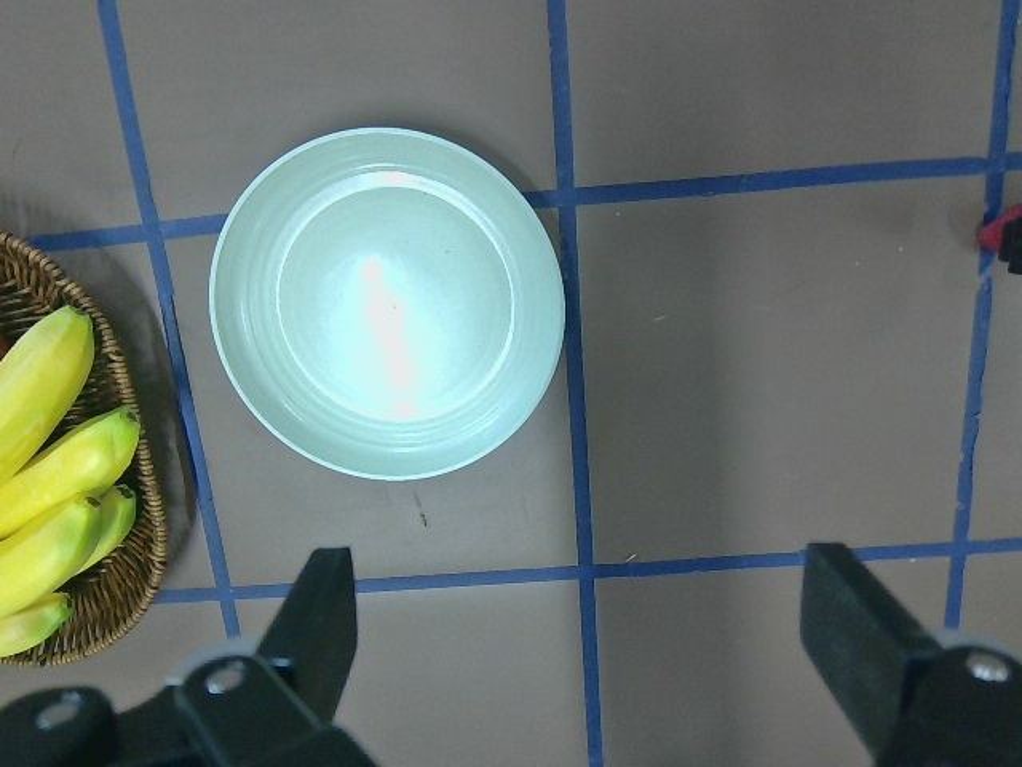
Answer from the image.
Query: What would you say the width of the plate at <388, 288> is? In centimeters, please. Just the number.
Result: 19.3
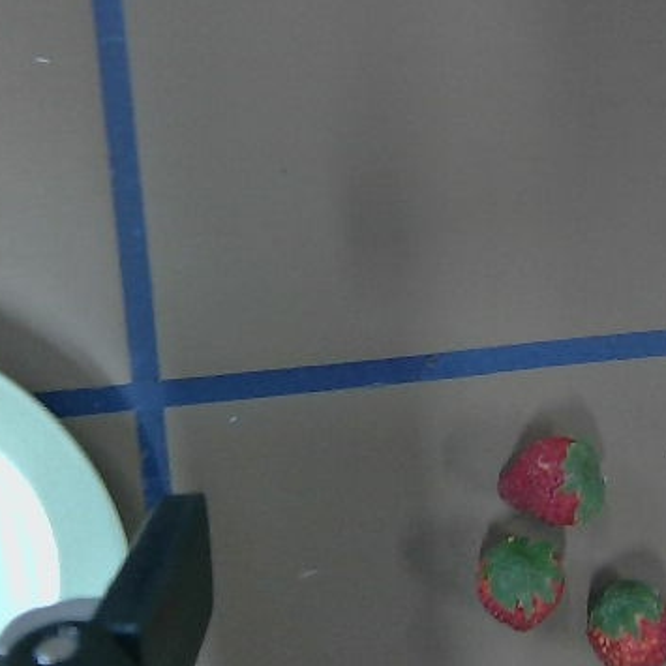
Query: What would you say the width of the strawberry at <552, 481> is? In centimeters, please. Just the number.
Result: 3.7
